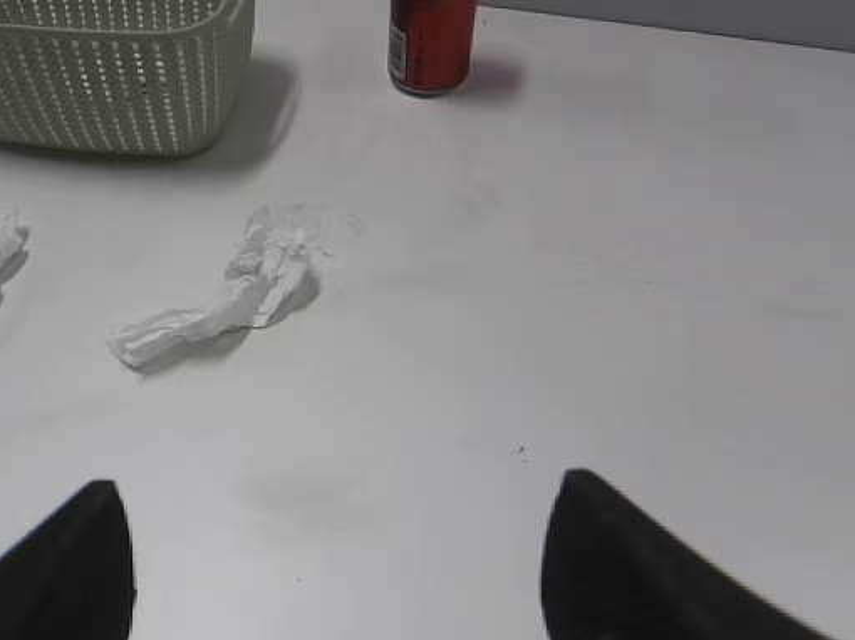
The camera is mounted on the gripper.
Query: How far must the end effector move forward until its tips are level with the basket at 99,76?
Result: 15.6 inches
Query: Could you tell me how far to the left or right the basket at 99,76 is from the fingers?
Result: left 5.1 inches
